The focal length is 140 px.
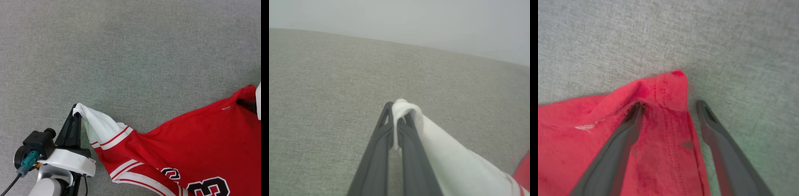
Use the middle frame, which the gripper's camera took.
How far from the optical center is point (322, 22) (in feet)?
1.634

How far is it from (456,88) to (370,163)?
8.80 inches

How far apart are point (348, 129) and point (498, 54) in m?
0.677

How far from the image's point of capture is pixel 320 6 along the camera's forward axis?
0.466 m

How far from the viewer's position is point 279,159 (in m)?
0.134

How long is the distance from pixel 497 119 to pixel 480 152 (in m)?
0.073

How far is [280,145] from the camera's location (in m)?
0.142

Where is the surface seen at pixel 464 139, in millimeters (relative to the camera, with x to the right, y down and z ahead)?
(83, 52, 178)

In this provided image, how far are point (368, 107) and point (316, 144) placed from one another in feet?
0.233

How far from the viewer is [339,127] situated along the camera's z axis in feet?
0.539

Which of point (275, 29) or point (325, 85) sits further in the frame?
point (275, 29)

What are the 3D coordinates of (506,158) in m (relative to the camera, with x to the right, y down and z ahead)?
(0.132, 0.074, 0.169)

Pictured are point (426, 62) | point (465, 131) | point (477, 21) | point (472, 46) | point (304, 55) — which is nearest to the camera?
point (465, 131)

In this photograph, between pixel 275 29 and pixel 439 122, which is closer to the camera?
pixel 439 122

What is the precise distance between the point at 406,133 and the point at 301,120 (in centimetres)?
14.7

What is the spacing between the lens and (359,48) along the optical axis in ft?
1.011

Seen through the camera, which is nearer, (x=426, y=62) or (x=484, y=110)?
(x=484, y=110)

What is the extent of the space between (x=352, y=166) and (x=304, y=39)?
303 millimetres

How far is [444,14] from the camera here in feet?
1.574

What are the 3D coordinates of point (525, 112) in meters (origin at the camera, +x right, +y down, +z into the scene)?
(0.217, 0.025, 0.234)

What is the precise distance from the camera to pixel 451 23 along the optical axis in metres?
0.502

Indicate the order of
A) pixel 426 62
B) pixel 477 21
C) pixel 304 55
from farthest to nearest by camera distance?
1. pixel 477 21
2. pixel 426 62
3. pixel 304 55

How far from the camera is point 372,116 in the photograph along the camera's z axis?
18.1cm
